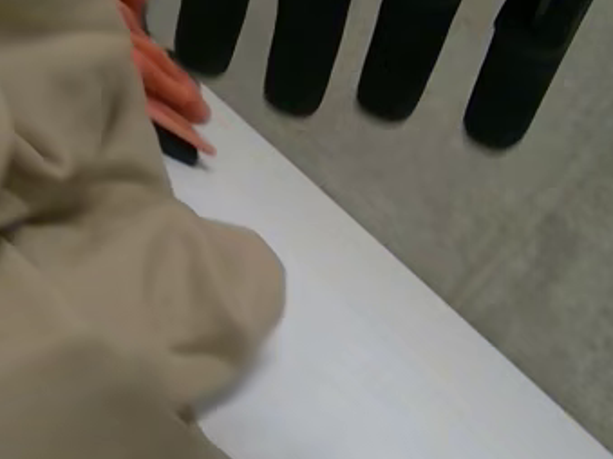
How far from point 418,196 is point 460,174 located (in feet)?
0.147

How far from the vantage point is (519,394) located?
1.954 ft

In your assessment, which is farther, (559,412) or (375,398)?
(559,412)

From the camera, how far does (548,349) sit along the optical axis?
64.2cm

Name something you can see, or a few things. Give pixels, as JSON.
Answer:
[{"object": "beige garment", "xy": [0, 346]}]

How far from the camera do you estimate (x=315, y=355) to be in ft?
1.477

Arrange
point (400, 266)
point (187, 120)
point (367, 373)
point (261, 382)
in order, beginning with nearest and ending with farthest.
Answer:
point (261, 382)
point (367, 373)
point (187, 120)
point (400, 266)

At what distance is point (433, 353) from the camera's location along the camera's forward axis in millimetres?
562

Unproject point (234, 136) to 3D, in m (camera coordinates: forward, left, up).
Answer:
(0.726, 0.074, 0.094)

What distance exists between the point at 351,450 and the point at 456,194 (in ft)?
1.184

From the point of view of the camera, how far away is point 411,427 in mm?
442

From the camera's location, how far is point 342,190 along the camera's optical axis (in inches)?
29.79

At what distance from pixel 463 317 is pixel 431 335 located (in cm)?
10.1

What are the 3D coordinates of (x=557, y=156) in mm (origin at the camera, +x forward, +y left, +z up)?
(644, -212, 61)

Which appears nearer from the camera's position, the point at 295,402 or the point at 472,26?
the point at 295,402

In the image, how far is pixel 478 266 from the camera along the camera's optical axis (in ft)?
2.223

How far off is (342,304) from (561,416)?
21.8cm

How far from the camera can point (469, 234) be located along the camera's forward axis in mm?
684
